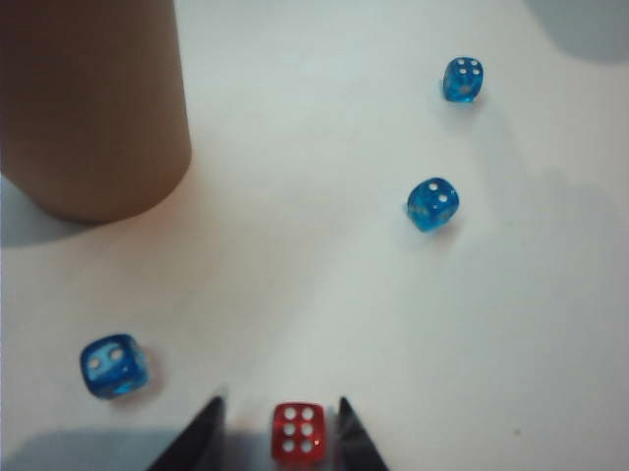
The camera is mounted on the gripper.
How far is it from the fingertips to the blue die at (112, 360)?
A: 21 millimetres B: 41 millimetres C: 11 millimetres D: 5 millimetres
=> B
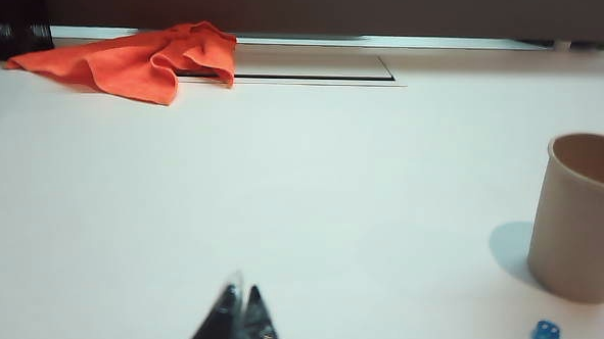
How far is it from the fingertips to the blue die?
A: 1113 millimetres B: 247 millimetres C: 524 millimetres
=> B
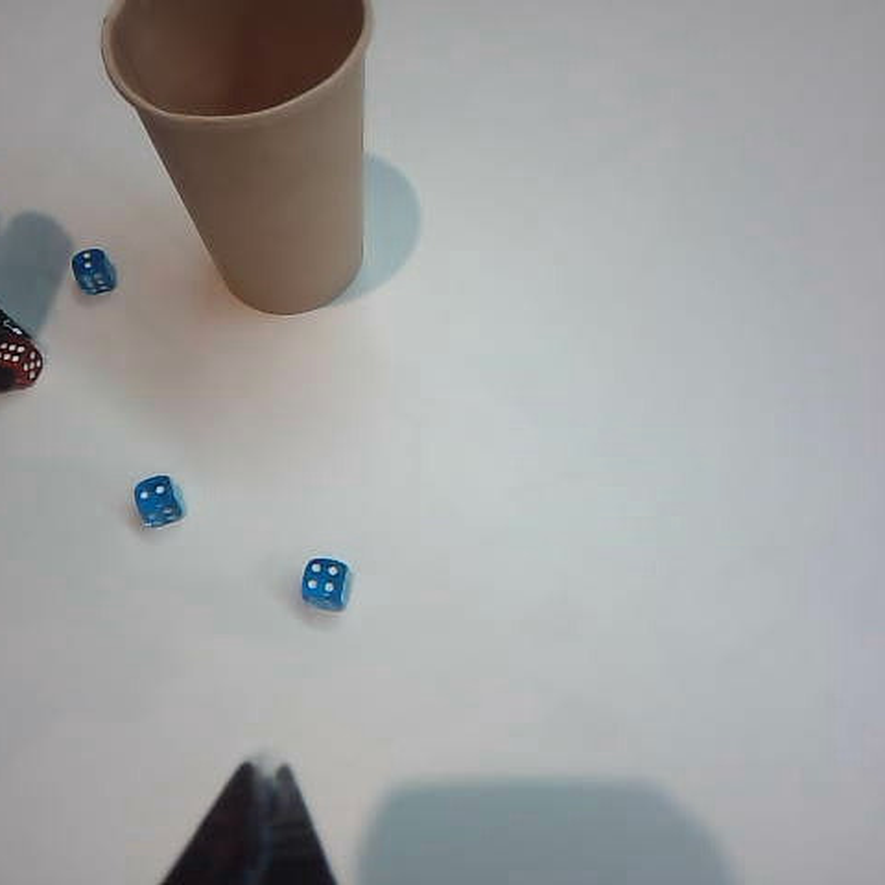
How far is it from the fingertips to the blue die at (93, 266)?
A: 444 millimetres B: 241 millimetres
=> B
